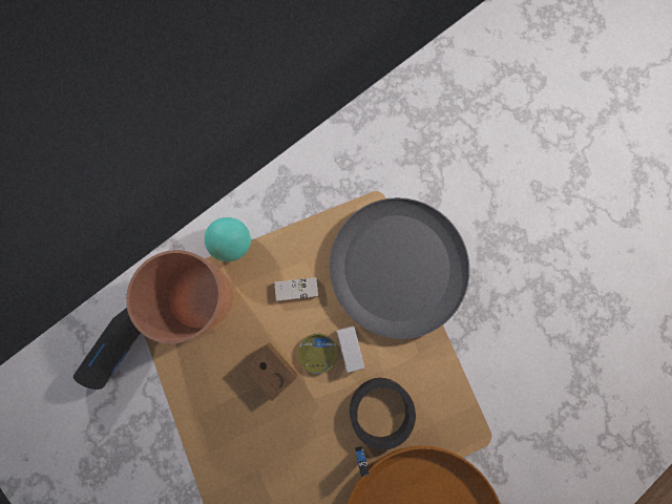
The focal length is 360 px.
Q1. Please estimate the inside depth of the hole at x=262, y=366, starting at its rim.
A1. ~1.7 centimetres

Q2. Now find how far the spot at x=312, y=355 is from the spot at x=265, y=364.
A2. ~7.1 centimetres

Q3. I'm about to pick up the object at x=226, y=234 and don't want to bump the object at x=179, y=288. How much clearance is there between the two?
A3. ~0.9 centimetres

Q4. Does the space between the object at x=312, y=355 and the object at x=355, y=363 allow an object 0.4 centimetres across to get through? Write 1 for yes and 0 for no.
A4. 1

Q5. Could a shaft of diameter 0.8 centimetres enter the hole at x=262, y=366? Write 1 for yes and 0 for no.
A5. 1

